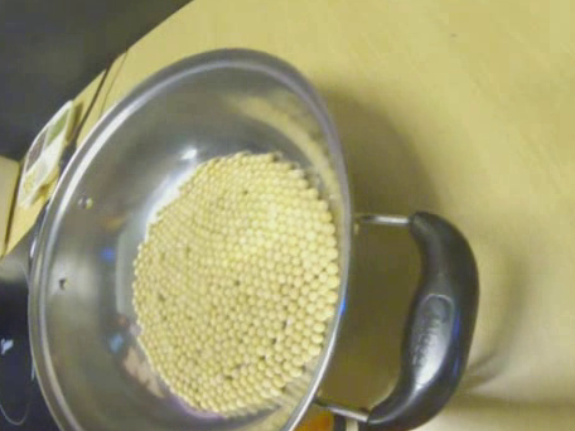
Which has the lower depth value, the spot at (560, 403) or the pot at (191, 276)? the spot at (560, 403)
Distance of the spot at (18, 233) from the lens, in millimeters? 534 mm
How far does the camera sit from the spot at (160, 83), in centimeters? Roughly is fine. 25 cm
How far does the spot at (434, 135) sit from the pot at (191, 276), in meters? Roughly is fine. 0.18 m
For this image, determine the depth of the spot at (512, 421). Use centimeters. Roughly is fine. 13 cm
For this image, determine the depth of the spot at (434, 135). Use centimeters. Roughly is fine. 20 cm
